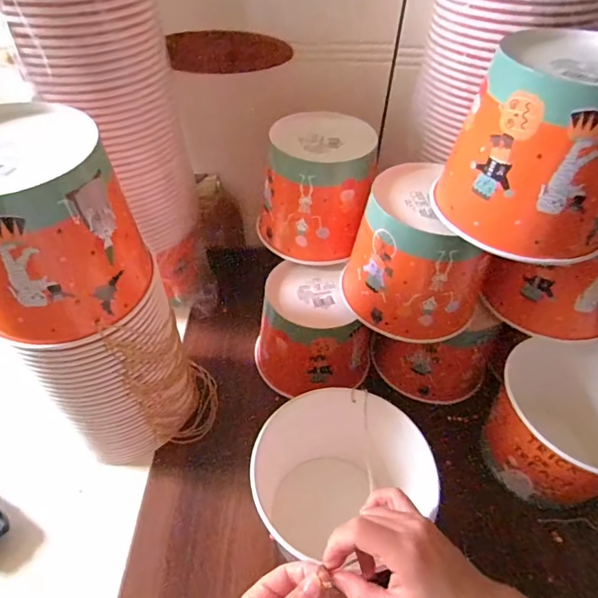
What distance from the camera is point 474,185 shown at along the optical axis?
14.90 inches

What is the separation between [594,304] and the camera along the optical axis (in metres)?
0.463

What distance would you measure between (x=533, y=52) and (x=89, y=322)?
0.420 m

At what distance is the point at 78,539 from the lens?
468 mm

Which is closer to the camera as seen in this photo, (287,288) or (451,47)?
(451,47)

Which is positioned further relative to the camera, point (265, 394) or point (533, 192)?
point (265, 394)

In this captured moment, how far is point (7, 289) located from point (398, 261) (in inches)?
13.28

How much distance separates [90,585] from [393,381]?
1.398ft

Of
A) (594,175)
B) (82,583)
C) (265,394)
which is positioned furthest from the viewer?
(265,394)

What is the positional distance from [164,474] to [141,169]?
35.8 centimetres

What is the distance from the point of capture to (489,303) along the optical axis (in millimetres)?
526

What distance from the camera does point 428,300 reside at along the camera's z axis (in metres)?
0.454

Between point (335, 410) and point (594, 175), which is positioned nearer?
point (594, 175)

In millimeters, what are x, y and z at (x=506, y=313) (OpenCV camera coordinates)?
(240, 18, 515)

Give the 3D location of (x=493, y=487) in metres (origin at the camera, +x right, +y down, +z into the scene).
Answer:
(0.235, 0.230, 0.533)

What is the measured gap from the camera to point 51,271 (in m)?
0.315

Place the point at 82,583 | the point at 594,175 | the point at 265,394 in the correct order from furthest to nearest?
1. the point at 265,394
2. the point at 82,583
3. the point at 594,175

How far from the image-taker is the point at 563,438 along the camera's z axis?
57.4 centimetres

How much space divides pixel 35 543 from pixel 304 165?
510mm

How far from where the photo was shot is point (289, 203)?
0.533 metres

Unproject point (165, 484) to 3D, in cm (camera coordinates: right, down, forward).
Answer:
(-15.7, 21.8, 50.1)

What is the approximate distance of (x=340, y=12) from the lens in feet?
4.231

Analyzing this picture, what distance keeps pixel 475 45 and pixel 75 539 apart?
2.162 feet
